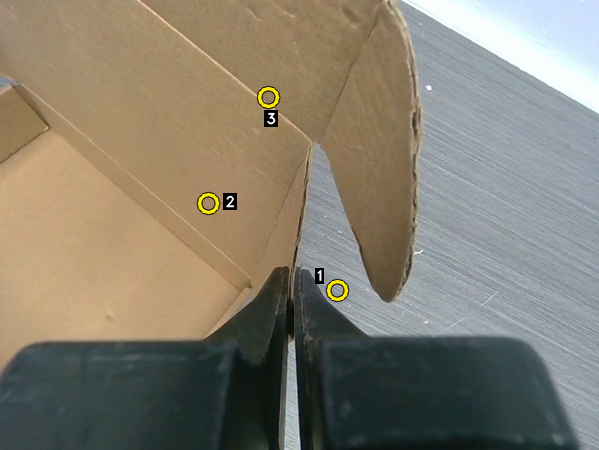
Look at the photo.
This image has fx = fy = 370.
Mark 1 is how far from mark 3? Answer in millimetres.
Roughly 258 mm.

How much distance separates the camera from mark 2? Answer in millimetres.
Roughly 241 mm.

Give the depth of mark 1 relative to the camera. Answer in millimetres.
Roughly 363 mm.

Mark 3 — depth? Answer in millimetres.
Roughly 136 mm.

